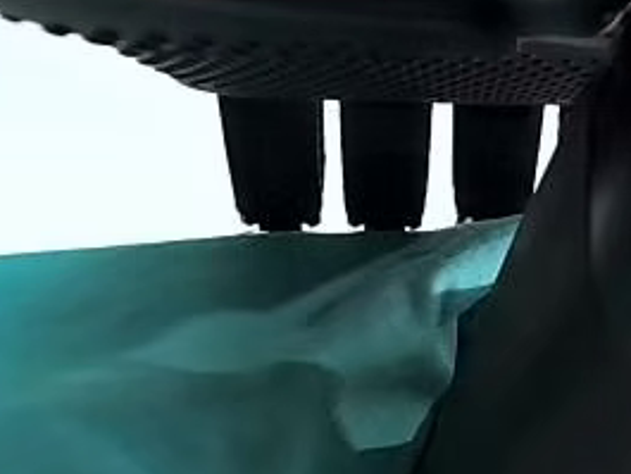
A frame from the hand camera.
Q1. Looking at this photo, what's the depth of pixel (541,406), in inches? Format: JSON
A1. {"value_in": 2.6}

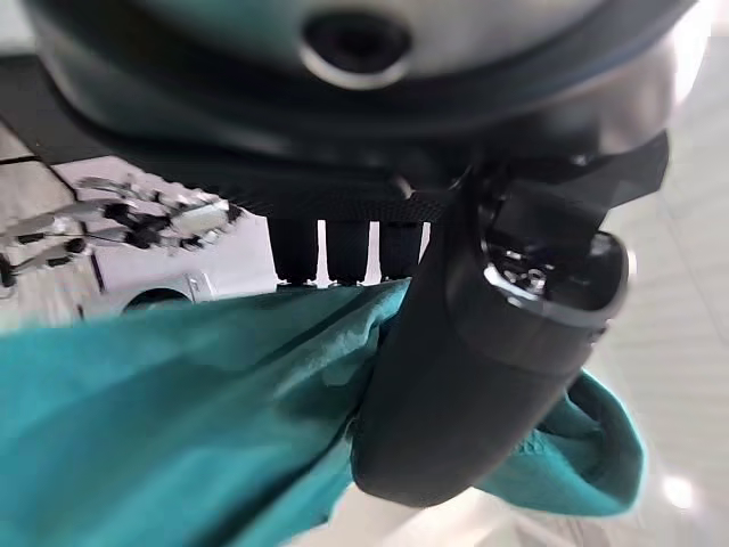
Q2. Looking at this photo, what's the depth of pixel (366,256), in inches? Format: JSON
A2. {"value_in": 5.4}

